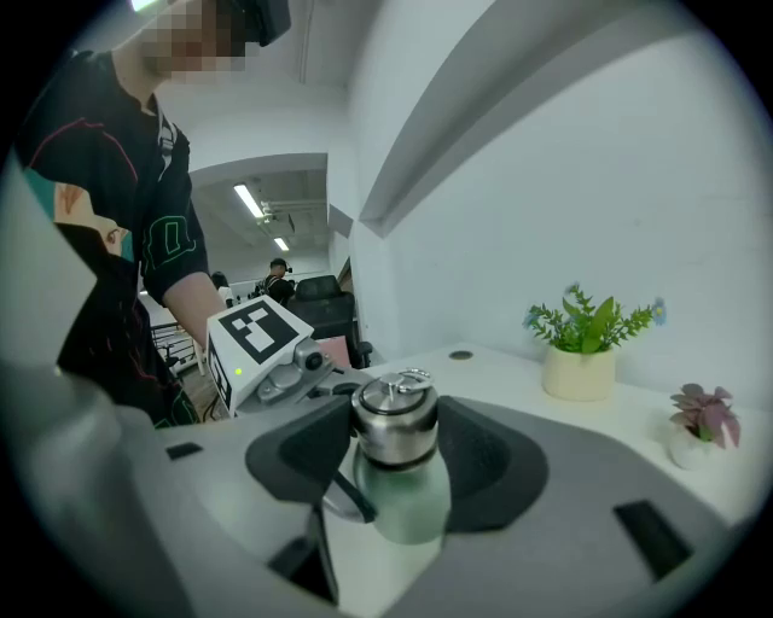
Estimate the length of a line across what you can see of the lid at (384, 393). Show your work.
True size ≈ 4.0 cm
Edge pixels: (361, 393), (424, 393)
Apparent size = 424 - 361 = 63 px
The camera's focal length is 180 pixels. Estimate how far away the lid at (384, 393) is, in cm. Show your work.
Depth = focal length × true size / apparent size = 180 × 4.0 / 63 = 11.4 cm
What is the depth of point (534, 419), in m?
0.06
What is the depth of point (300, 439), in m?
0.06
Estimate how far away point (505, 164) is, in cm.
33.9
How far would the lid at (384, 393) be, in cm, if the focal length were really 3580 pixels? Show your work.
Depth = focal length × true size / apparent size = 3580 × 4.0 / 63 = 227.3 cm
